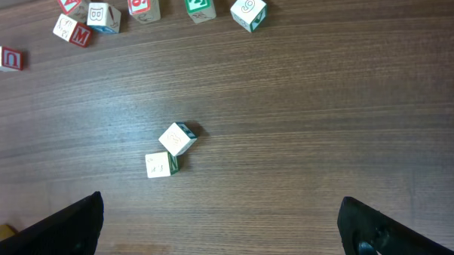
Say whether the lettered cube at (198, 1) is less than 10 cm from the pincer tips. (Y/N)
Answer: N.
Distance from the end of the fingers to the green-and-white cube at (161, 161), please.
Answer: 21.5 cm.
The gripper must shift which way to line up with the pale cube at (105, 16), left or right?
Answer: Left.
Give me the depth of the pale cube at (105, 16).
Answer: 31.7 cm.
